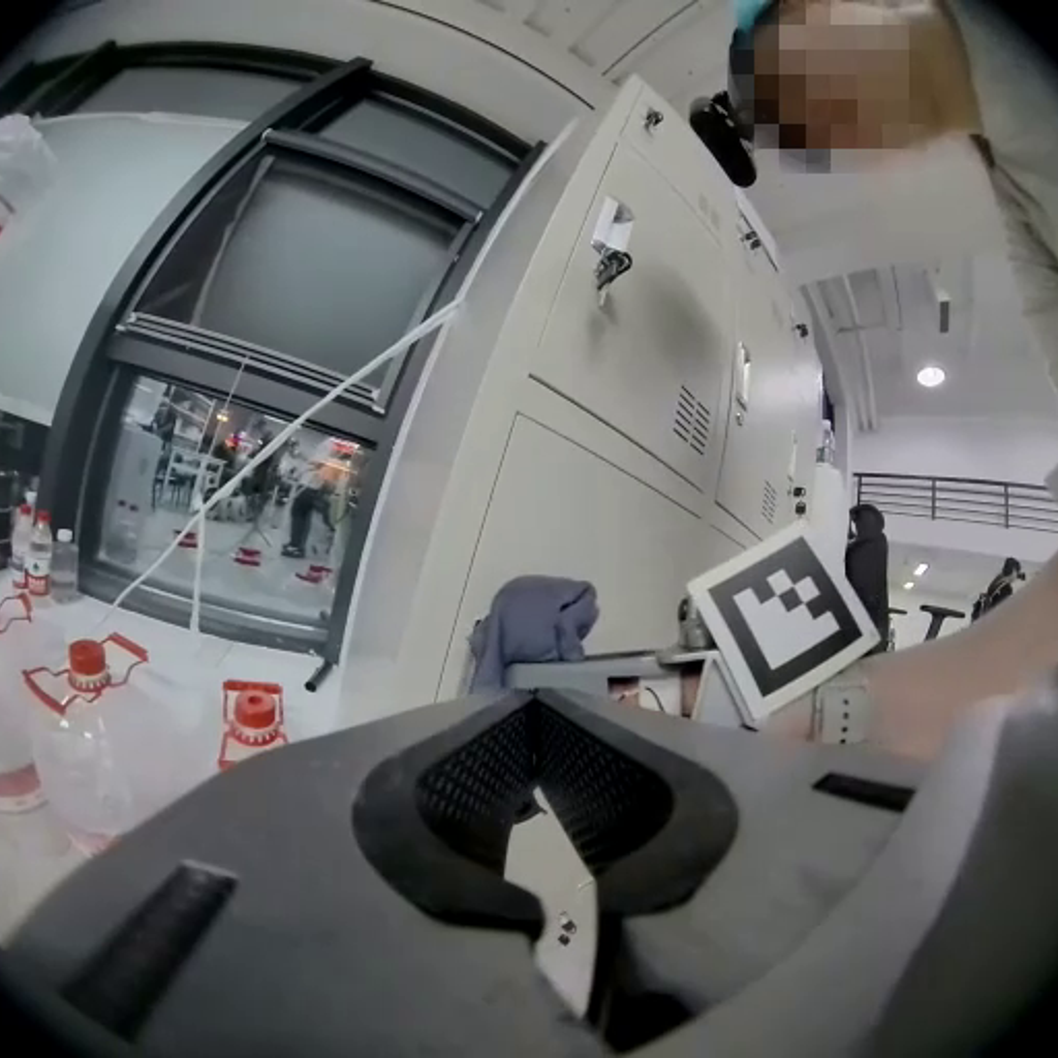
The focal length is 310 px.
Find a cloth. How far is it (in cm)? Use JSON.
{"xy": [530, 620], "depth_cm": 17.9}
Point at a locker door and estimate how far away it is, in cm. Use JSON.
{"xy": [645, 354], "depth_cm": 27.9}
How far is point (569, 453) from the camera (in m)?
0.24
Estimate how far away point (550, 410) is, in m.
0.23
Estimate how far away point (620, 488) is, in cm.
27.4
